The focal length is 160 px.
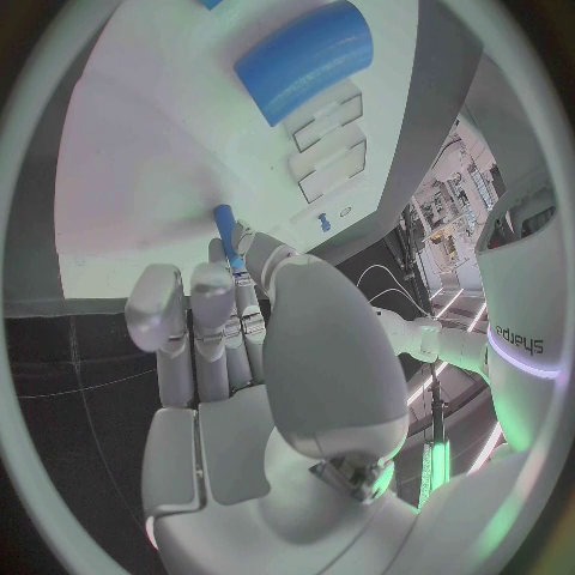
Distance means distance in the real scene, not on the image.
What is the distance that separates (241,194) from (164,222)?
0.238 ft

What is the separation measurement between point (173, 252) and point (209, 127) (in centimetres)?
11.8

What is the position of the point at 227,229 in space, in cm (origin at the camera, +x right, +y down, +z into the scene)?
(-4.4, -3.7, 12.3)

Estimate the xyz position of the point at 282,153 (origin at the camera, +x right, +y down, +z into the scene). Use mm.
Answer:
(0, -87, 116)

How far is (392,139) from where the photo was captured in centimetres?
12.8

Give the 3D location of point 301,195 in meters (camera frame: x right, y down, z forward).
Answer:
(0.022, -0.083, 0.173)

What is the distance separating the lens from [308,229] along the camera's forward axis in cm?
25.6

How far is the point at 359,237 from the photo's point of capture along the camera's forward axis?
46.2 centimetres

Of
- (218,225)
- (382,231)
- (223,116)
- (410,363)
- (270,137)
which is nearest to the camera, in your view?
(223,116)

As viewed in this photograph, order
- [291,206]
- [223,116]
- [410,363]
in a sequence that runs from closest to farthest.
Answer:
1. [223,116]
2. [291,206]
3. [410,363]

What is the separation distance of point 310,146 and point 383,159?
12.9cm

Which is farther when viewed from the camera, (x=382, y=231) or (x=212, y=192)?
(x=382, y=231)

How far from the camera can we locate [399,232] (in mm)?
675

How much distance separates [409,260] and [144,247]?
897 mm

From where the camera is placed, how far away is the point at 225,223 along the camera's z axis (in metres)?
0.123

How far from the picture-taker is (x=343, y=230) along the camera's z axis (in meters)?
0.342

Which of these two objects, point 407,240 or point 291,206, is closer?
point 291,206

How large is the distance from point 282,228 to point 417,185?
34.4 cm

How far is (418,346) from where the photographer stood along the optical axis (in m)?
0.389

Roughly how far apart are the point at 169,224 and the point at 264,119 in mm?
106

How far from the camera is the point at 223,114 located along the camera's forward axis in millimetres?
71

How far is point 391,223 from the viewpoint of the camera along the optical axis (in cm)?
47.6

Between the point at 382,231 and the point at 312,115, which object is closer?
the point at 312,115
